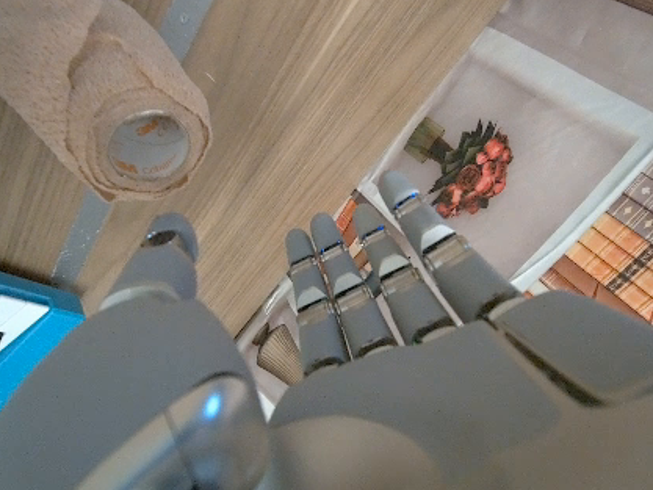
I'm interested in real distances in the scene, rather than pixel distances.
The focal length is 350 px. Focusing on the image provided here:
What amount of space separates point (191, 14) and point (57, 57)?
95mm

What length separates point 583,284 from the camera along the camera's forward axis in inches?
12.27

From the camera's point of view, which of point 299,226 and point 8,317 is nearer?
point 8,317

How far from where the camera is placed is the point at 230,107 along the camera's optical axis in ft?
0.830

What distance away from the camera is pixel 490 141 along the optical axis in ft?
1.179

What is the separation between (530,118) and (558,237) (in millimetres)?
109

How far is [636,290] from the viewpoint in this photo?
0.292 m

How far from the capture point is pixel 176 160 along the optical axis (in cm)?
15.9

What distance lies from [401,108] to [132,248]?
29.2cm

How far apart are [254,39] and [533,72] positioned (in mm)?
272

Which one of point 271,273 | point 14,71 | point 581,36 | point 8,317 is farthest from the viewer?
point 271,273

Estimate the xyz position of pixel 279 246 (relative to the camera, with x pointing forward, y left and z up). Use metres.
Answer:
(0.426, 0.057, -0.002)

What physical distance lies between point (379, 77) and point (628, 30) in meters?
0.211

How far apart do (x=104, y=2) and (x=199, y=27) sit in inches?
2.89

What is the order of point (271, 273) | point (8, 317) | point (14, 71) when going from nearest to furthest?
point (14, 71) → point (8, 317) → point (271, 273)

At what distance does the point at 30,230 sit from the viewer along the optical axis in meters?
0.224

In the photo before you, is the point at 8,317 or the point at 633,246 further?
the point at 633,246

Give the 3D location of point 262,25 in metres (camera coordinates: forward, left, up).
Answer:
(0.226, 0.040, 0.127)

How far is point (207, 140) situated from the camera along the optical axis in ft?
0.527

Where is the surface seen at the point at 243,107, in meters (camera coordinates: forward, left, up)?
(0.259, 0.061, 0.092)

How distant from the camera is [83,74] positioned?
126mm

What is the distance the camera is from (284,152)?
0.317m

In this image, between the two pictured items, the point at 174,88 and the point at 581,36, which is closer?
the point at 174,88
